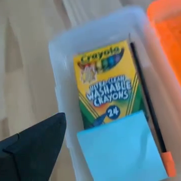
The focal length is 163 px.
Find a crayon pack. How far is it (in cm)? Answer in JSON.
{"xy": [107, 83], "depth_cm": 18.7}
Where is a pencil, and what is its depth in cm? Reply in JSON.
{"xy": [150, 107], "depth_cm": 19.6}
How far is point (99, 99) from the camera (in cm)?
18.4
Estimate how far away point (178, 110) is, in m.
0.189
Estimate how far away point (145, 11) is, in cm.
24.3
